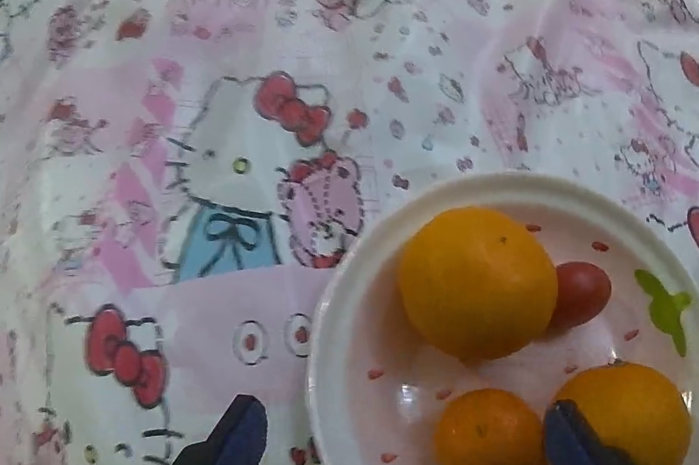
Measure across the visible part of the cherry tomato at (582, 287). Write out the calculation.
Physical size ≈ 2.9 cm
Endpoints: (578, 325), (586, 262)
Size in the image = sqrt((586 - 578)^2 + (325 - 262)^2) = 64 px
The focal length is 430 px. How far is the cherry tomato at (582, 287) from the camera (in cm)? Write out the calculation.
Depth = focal length * physical size / size in the image = 430 * 2.9 / 64 = 19.5 cm
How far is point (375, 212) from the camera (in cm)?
20.3
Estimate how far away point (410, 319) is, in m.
0.173
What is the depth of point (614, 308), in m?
0.201
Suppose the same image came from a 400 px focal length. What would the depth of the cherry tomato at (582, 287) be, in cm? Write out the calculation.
Depth = focal length * physical size / size in the image = 400 * 2.9 / 64 = 18.1 cm
